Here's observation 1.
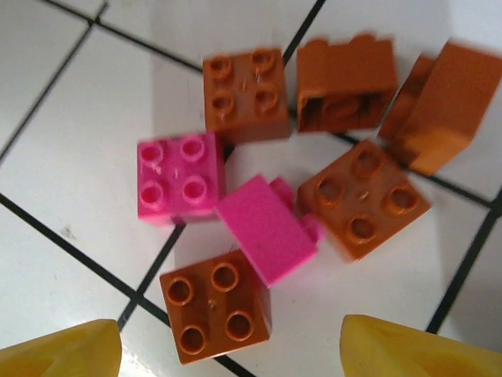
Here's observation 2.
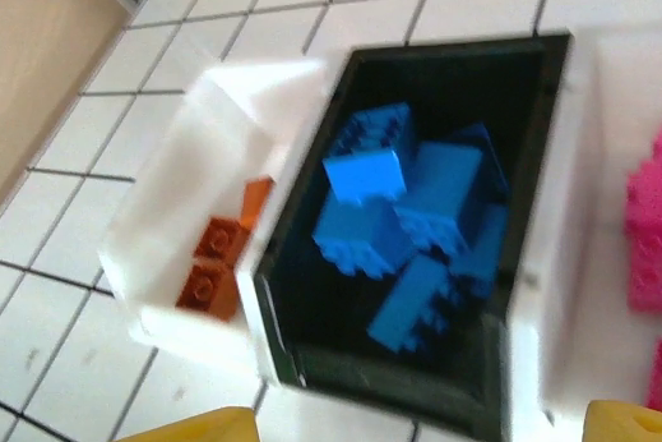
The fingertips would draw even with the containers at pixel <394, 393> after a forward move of 0.104 m.
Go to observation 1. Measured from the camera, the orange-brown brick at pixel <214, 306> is 0.117 m away.
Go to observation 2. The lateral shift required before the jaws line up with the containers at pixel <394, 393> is 0.008 m left.
